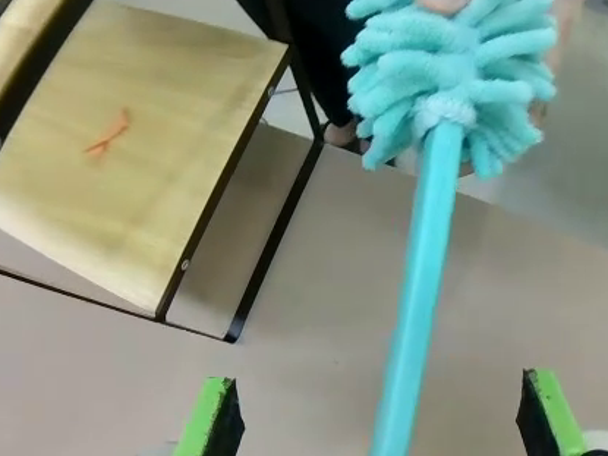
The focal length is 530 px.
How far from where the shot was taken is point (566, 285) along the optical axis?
16.27 inches

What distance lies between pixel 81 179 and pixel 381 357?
278 millimetres

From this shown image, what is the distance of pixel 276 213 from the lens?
49.9 centimetres

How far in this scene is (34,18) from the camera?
0.170 meters

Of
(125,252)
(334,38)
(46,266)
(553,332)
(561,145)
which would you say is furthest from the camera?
(561,145)

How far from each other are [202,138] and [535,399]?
281 mm

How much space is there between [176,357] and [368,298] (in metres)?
0.187

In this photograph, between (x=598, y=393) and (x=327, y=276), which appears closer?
(x=598, y=393)

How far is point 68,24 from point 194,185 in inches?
6.74

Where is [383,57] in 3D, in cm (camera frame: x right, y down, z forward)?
(2.3, -5.0, 15.0)

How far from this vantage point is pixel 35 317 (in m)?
0.538

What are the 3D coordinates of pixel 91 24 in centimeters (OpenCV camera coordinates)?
(-18.6, -17.5, 41.7)

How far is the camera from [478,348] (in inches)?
16.46

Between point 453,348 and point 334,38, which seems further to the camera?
point 334,38

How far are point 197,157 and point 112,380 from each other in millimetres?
273

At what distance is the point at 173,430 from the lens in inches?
18.29

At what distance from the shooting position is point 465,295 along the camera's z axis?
434mm

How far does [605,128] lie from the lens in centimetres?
124.8

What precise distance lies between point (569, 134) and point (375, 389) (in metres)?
1.120

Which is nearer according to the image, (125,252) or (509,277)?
(125,252)

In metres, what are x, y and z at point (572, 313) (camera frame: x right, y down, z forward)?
(0.223, 0.072, 0.405)

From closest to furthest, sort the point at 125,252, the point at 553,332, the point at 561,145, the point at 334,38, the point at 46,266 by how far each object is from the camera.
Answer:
the point at 125,252 → the point at 553,332 → the point at 46,266 → the point at 334,38 → the point at 561,145

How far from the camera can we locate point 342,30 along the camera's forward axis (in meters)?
0.693
